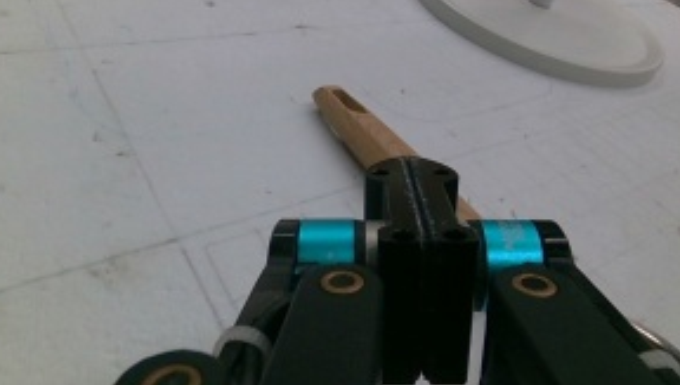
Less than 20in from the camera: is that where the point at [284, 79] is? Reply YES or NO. YES.
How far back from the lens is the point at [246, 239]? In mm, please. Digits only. 186
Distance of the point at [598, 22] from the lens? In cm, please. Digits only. 41.4
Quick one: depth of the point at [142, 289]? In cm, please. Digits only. 16.3
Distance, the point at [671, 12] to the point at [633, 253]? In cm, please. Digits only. 44.0
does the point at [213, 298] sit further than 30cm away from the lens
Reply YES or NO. NO.
